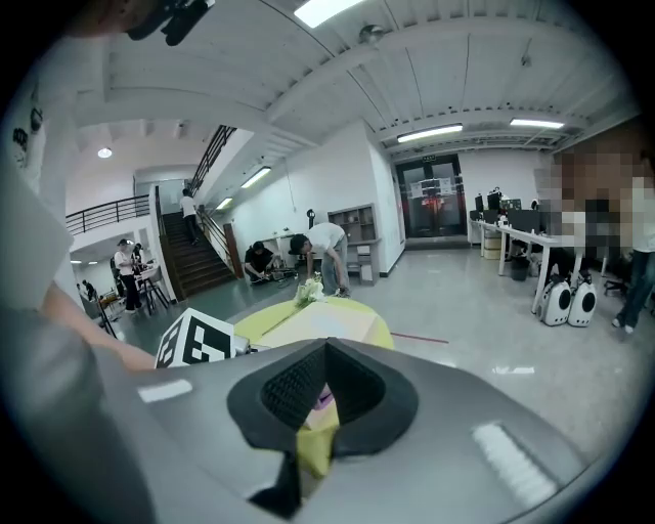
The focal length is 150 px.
The spot at pixel (406,170) has a depth from the camera of 398cm.
The table at (354,329) has a depth from the camera of 38cm.
The spot at pixel (218,305) has a depth from the camera of 197cm.
The spot at pixel (230,303) has a depth from the camera of 199cm.
The spot at pixel (439,219) has a depth from the camera of 383cm.
The spot at pixel (209,166) has a depth from the camera of 315cm.
Given the spot at pixel (314,165) and the spot at pixel (443,271), the farther one from the lens is the spot at pixel (314,165).
distance from the spot at pixel (314,165) to the table at (354,329) is roughly 320cm
